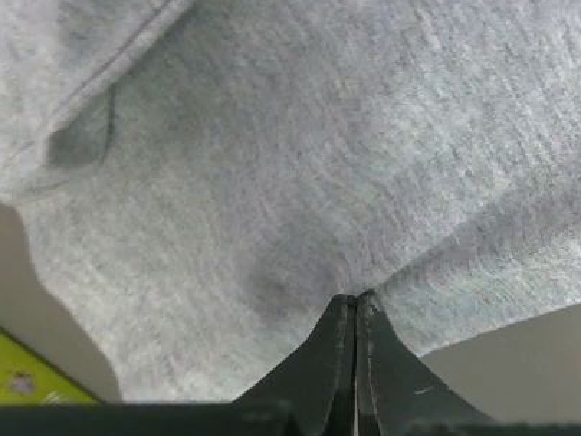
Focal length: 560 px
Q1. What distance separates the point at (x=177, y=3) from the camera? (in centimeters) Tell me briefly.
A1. The estimated depth of the point at (x=177, y=3) from the camera is 12.8 centimetres.

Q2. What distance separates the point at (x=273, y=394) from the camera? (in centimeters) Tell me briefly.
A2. The estimated depth of the point at (x=273, y=394) from the camera is 8.3 centimetres.

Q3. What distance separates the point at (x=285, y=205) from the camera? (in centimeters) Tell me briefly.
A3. The estimated depth of the point at (x=285, y=205) from the camera is 14.5 centimetres.

